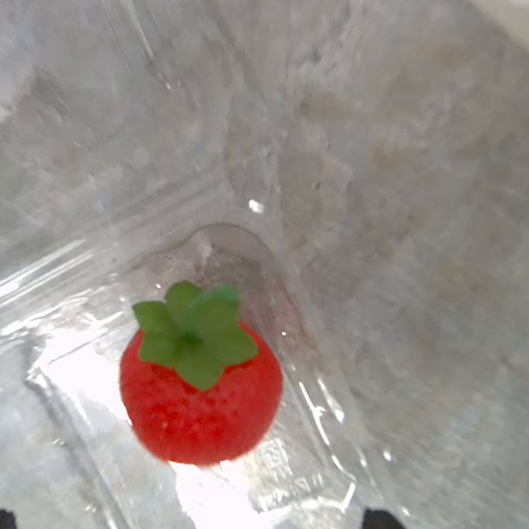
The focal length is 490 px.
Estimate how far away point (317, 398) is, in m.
0.144
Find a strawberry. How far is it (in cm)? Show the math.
Pixel: (201, 372)
Endpoints: (127, 411), (264, 341)
Size in the image = sqrt((264 - 127)**2 + (411 - 341)**2) = 154 px
True size ~ 3.7 cm
Distance = focal length * true size / size in the image = 490 * 3.7 / 154 = 11.8 cm
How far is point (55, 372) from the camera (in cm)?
15.4
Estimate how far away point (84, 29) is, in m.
0.138
